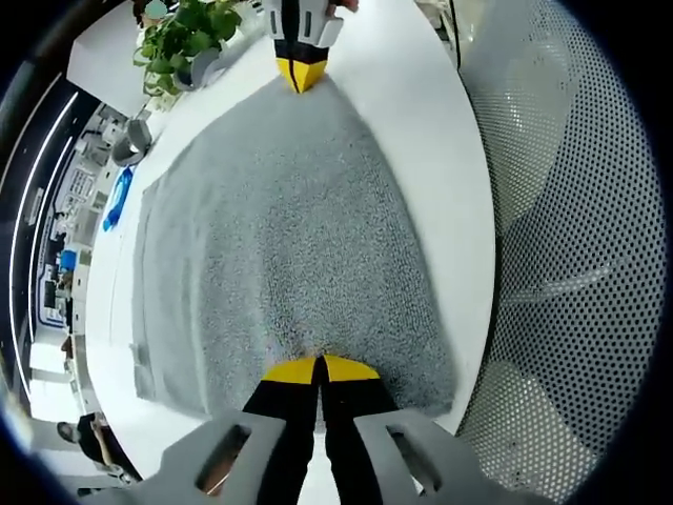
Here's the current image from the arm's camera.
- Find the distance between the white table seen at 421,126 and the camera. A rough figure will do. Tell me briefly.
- Measured from the camera, the white table seen at 421,126 is 0.13 metres away.
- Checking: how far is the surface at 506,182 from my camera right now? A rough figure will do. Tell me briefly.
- The camera sees the surface at 506,182 at a depth of 0.10 metres.
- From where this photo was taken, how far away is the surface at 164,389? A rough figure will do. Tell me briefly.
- The z-distance from the camera to the surface at 164,389 is 0.17 metres.
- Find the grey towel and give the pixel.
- 273,221
